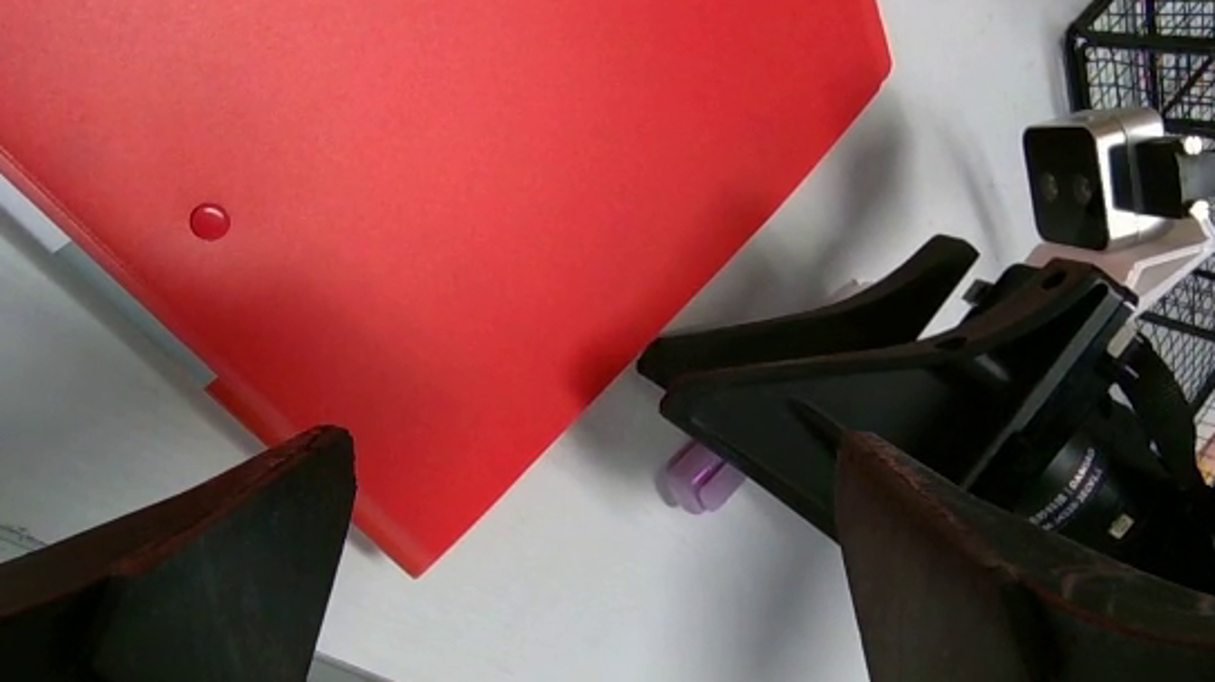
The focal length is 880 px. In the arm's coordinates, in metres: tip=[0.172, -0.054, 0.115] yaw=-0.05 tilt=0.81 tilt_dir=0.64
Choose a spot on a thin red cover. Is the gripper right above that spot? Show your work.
Thin red cover: pixel (491, 63)
Going straight down, the gripper lands at: (365, 301)
Gap right in the picture ≈ 0.040 m
Gap up in the picture ≈ 0.054 m
Picture right, in the arm's axes = (cos(yaw), sin(yaw)) = (cos(-0.05), sin(-0.05)) = (0.999, -0.050)
Picture up, in the arm's axes = (-sin(yaw), cos(yaw)) = (0.050, 0.999)
Move = gap right * picture right + gap up * picture up = 0.040 * (0.999, -0.050) + 0.054 * (0.050, 0.999) = (0.043, 0.052) m
Goal = tip + move = (0.172, -0.054) + (0.043, 0.052) = (0.215, -0.002) m
Distance to move = sqrt(0.043^2 + 0.052^2) = 0.067 m
Lined up (within 0.02 m)? 0.067 >= 0.02, so no
